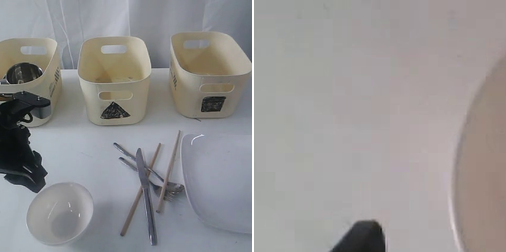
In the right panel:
**Question:** Say whether point <371, 159> is located less than 0.35 metres from the camera that shot this.
**Answer:** yes

**Question:** Need depth of point <305, 162> from the camera. Give it in m.
**Answer:** 0.205 metres

**Question:** Say the depth of point <499, 94>. Give it in m.
**Answer:** 0.202 metres

**Question:** What's the camera's distance to point <401, 66>, in m?
**Answer:** 0.200 metres

